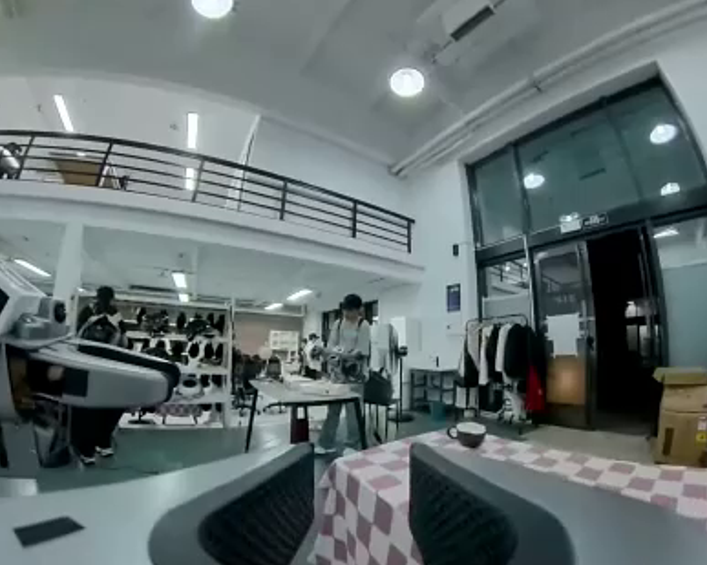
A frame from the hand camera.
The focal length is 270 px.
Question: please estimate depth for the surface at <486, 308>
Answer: The depth is 420.8 cm.

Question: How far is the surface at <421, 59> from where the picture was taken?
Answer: It's about 388.4 cm away.

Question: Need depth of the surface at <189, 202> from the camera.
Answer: Roughly 314.1 cm from the viewpoint.

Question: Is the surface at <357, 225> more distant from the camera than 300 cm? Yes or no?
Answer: yes

